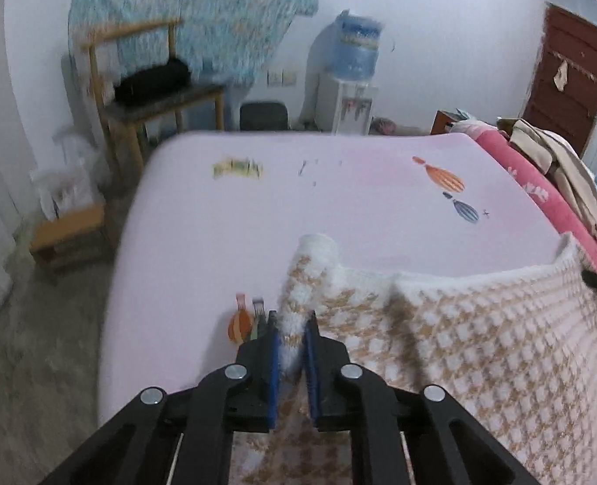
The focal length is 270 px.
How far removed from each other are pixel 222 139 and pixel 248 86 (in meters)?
1.219

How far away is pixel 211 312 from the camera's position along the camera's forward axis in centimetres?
17.8

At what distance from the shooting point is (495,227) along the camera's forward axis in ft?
0.969

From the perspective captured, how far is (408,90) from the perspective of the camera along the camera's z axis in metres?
1.448

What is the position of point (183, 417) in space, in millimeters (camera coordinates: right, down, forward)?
(-31, 48, 57)

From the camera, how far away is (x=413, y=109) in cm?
156.1

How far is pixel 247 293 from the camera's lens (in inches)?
7.62

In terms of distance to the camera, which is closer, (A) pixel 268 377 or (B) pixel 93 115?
(A) pixel 268 377

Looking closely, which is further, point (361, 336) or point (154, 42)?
point (154, 42)

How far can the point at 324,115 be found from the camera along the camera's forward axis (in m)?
1.468

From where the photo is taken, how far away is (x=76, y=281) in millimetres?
665

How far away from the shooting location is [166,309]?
17.4cm

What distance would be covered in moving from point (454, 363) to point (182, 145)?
0.384m

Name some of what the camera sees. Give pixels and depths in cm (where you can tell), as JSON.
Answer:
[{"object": "lilac bed sheet", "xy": [329, 206], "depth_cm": 27.7}, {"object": "black bag", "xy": [145, 93], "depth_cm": 68.5}, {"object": "brown door", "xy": [565, 71]}, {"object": "small stool", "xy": [66, 233], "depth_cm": 57.9}, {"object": "water dispenser", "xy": [351, 71]}]

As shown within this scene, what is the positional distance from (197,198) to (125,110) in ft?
2.348

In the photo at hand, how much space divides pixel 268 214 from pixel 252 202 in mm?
23

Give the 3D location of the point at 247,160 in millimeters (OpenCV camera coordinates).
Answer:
(-61, -100, 316)

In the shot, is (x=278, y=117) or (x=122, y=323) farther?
(x=278, y=117)
